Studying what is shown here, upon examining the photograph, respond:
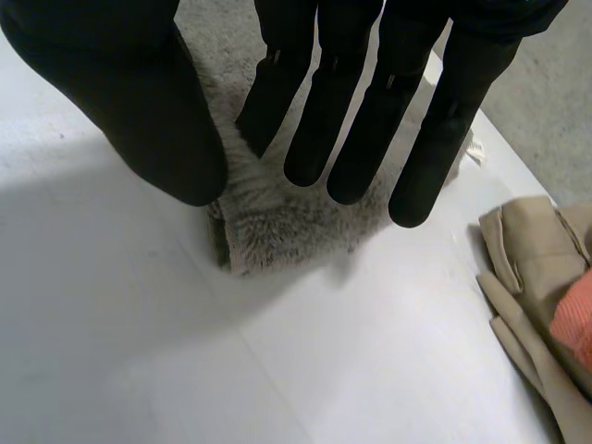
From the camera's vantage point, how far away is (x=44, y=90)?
11.7cm

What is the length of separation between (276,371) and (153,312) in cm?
4.2

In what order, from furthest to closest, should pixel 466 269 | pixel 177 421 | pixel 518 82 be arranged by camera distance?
pixel 518 82
pixel 466 269
pixel 177 421

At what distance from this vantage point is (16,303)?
0.09 metres

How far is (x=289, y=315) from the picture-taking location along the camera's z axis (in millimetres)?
129

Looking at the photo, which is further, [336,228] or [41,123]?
[336,228]

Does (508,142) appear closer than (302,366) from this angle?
No

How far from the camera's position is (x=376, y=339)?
0.15 meters

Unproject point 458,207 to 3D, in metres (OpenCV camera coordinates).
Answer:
(0.123, -0.008, 0.269)

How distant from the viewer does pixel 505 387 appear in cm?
18.6

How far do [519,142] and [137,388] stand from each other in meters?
0.58

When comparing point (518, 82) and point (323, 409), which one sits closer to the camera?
point (323, 409)

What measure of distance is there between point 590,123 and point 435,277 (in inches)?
16.81

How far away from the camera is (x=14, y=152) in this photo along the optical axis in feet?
0.33

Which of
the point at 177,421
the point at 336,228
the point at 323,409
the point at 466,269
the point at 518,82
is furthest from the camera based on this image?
the point at 518,82

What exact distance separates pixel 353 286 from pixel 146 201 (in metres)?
0.09

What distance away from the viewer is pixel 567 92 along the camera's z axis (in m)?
0.47

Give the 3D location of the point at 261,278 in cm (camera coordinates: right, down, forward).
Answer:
(-1.1, 2.1, 13.0)

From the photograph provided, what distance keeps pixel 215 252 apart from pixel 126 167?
0.04 m

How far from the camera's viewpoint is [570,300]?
179 millimetres

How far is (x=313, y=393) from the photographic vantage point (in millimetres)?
119

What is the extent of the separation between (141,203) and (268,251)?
4.6 centimetres

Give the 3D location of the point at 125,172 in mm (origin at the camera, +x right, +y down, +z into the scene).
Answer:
(-55, -15, 119)
